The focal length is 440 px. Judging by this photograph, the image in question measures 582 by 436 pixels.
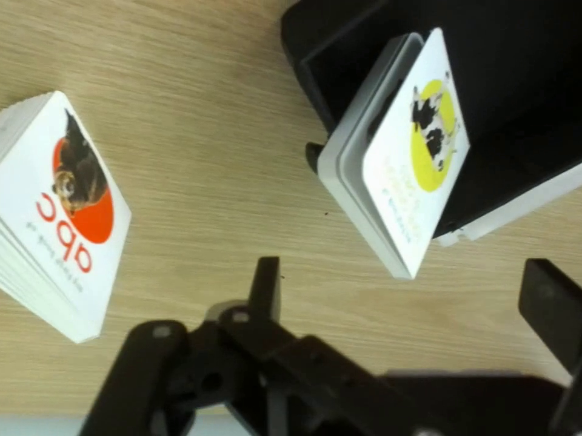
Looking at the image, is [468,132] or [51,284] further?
[468,132]

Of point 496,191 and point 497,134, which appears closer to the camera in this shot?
point 496,191

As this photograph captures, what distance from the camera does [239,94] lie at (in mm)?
262

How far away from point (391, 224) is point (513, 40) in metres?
0.143

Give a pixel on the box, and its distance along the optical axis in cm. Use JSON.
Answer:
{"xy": [569, 72], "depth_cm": 26.7}

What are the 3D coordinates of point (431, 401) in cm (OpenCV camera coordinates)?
(2.7, 3.5, 8.3)

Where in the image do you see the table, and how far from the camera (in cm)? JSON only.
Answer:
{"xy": [418, 330], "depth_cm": 42.7}

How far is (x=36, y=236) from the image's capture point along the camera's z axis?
0.632 ft

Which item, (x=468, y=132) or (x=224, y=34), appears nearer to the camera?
(x=224, y=34)

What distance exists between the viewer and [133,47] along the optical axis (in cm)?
24.0

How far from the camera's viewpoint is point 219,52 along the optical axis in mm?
246

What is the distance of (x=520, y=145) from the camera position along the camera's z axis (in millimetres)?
269

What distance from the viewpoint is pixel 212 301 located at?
14.42 inches

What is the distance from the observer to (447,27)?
0.245m

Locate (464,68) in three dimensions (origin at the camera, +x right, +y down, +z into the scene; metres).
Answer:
(0.104, -0.090, 0.260)

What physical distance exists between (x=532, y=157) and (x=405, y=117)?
4.06 inches

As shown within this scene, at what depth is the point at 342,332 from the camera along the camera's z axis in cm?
41.5

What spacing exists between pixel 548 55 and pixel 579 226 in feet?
0.567

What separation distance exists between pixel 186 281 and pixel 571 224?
321 millimetres
